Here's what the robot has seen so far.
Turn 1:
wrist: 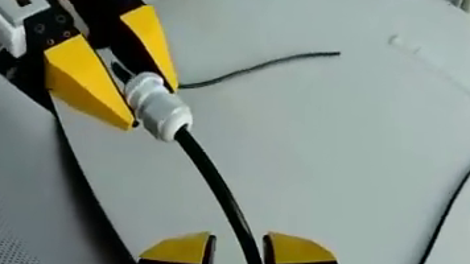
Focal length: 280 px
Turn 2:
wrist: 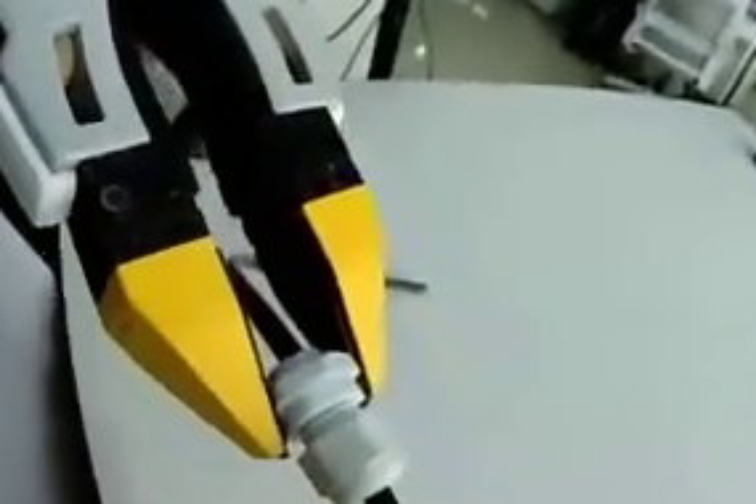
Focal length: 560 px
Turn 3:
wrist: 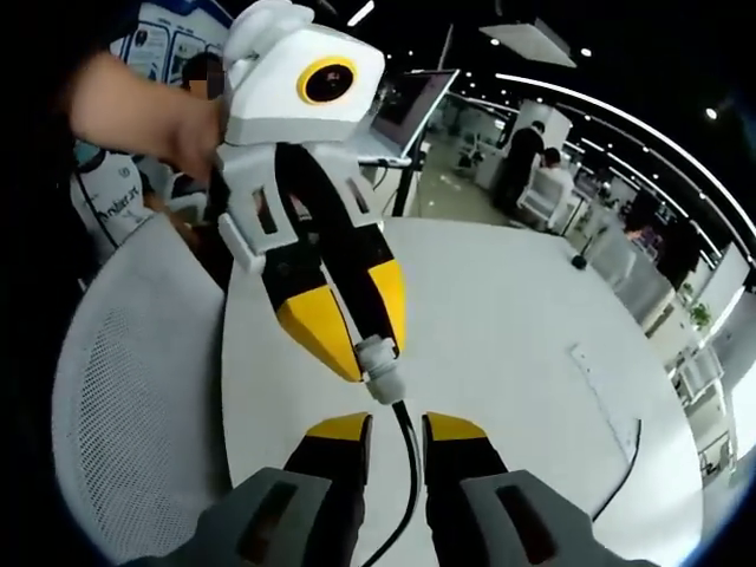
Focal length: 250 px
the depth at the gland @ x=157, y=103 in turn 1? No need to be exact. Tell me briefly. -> It's about 4 in away.
